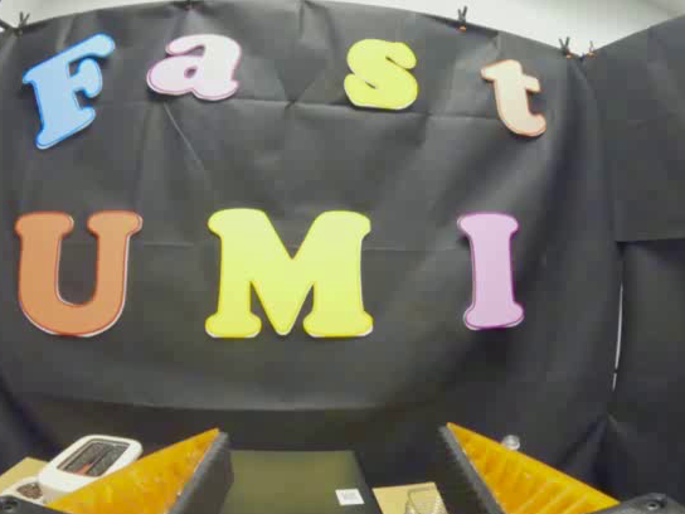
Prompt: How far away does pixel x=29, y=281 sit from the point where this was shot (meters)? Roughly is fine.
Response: about 0.71 meters

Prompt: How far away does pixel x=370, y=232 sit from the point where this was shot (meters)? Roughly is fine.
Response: about 0.92 meters

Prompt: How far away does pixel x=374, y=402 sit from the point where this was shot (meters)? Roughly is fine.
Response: about 0.82 meters

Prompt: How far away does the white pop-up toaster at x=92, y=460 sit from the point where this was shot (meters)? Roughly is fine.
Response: about 0.47 meters

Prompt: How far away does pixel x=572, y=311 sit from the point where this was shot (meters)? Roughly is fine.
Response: about 0.94 meters

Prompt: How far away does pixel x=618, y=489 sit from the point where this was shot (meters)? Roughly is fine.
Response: about 0.78 meters

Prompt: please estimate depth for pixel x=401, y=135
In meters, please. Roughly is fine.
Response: about 0.99 meters

